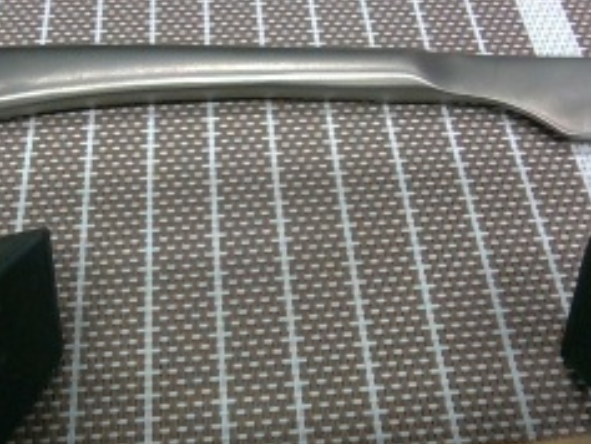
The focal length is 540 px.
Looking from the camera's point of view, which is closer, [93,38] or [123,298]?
[123,298]

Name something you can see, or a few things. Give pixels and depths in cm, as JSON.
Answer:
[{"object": "knife", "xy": [332, 81], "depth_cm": 11.5}]

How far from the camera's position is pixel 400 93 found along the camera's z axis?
11.7 centimetres

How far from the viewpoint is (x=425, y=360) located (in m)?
0.095

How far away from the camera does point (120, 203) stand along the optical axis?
0.104 meters

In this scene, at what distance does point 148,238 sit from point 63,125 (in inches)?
1.29

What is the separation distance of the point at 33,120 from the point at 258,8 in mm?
57

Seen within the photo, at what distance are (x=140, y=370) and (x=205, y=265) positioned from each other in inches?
0.87

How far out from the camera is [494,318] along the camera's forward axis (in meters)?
0.099

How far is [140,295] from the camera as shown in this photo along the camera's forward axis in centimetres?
9.7

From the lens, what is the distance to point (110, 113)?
11.3 cm

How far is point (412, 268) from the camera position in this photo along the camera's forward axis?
0.336ft

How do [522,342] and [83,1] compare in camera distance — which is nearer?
[522,342]

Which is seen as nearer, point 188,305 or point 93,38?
point 188,305

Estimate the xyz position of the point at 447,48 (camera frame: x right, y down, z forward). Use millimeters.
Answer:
(35, -40, 127)

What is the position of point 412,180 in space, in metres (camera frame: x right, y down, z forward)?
(0.023, -0.008, 0.111)

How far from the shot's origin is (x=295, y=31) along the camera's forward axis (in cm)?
12.6
